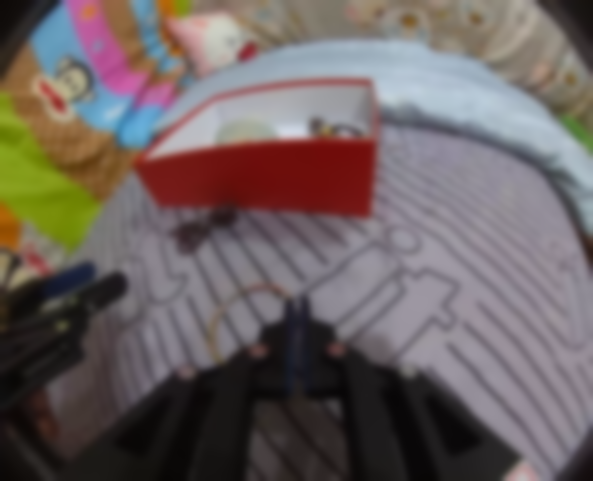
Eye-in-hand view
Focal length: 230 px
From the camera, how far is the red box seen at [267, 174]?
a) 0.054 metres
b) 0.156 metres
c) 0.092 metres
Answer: b
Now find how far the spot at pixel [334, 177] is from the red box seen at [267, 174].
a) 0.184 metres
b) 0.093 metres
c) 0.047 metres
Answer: c
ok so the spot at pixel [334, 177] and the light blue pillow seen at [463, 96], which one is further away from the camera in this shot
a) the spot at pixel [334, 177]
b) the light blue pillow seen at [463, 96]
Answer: b
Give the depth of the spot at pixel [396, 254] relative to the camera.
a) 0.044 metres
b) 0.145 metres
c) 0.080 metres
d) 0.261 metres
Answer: b
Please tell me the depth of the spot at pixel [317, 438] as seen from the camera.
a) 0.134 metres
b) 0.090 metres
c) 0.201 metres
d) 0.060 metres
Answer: b
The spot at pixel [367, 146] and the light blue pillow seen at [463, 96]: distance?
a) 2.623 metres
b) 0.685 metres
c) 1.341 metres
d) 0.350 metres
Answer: d
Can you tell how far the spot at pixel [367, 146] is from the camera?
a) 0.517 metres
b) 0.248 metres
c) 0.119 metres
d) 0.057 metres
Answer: c
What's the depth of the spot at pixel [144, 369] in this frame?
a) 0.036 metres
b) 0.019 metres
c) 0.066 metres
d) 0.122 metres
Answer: d
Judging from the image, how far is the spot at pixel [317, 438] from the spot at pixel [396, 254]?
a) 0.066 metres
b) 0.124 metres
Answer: b
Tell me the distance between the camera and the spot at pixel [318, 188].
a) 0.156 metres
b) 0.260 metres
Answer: a
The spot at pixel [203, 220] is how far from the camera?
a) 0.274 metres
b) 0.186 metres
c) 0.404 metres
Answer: b
